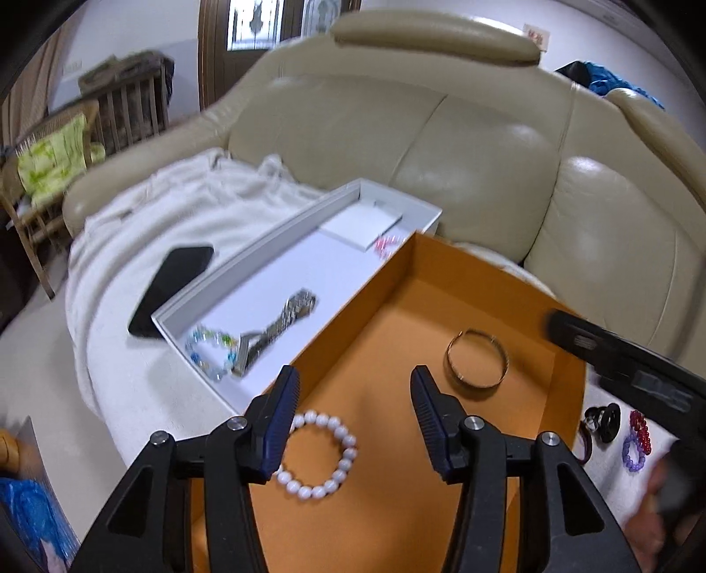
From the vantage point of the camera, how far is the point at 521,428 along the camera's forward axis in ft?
0.59

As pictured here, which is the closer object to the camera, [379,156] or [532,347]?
[532,347]

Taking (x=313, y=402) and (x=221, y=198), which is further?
(x=221, y=198)

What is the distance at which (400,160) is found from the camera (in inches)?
14.66

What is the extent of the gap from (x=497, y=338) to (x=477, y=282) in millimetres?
59

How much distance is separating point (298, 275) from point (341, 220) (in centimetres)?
11.4

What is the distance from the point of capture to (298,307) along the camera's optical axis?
247mm

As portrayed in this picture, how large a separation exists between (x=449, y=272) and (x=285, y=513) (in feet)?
0.84

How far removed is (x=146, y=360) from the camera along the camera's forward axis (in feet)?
0.68

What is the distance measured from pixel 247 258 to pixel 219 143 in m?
0.51

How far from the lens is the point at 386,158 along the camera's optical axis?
1.248 ft

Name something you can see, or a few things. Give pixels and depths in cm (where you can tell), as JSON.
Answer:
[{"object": "clear bead bracelet", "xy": [207, 353]}, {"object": "thin metal bangle", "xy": [476, 363]}, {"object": "metal watch", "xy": [283, 326], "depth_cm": 23.5}, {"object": "black phone", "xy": [169, 281], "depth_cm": 26.1}, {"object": "orange box", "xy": [569, 353]}, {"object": "white bead bracelet", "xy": [316, 453]}]

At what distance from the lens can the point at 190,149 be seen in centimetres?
49.8

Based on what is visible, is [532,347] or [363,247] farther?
[363,247]

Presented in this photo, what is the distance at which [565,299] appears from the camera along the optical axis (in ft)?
1.00

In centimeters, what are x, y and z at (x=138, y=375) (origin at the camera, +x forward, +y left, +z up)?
(19.9, 21.2, -7.2)

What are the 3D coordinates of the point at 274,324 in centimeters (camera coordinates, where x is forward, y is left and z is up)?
(23.5, 7.0, -2.0)

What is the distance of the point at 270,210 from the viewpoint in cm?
37.4
